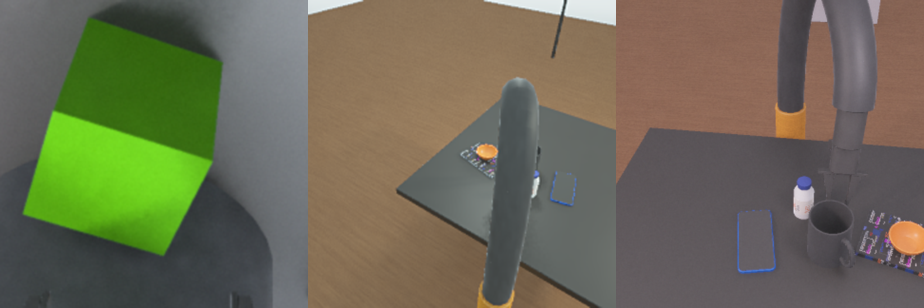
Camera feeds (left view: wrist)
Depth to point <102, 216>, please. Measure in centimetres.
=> 14.9
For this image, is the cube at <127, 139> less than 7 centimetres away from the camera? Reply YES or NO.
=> NO
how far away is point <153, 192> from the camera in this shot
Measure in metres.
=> 0.142
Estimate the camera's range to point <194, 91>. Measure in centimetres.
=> 14.6
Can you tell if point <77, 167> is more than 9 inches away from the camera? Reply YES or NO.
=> NO
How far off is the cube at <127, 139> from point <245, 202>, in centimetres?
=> 6.2
